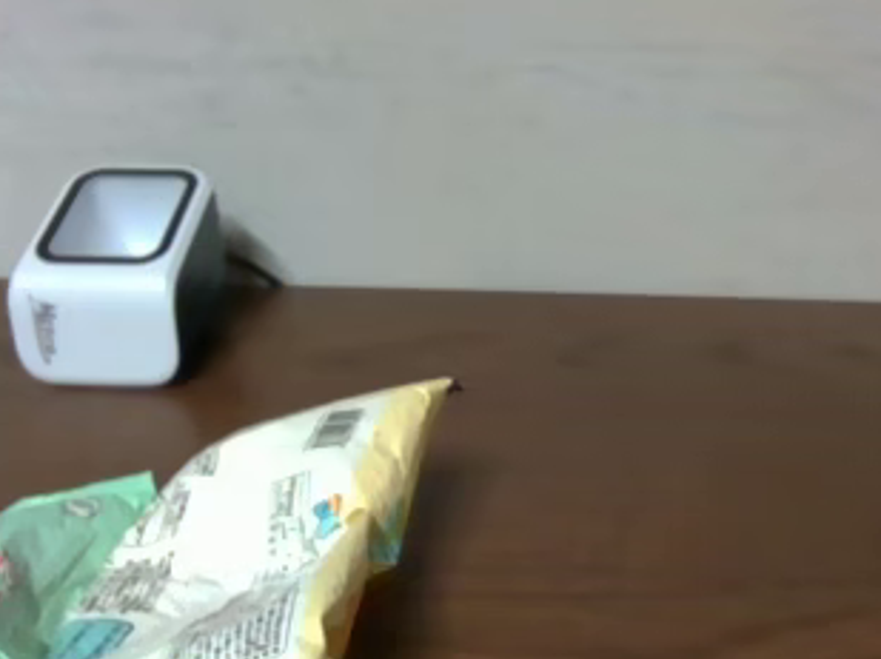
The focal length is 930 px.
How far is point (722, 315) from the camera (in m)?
0.59
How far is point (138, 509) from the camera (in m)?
0.35
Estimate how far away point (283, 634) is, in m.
0.26
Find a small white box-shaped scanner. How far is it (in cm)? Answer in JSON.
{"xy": [121, 266], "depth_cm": 47.2}
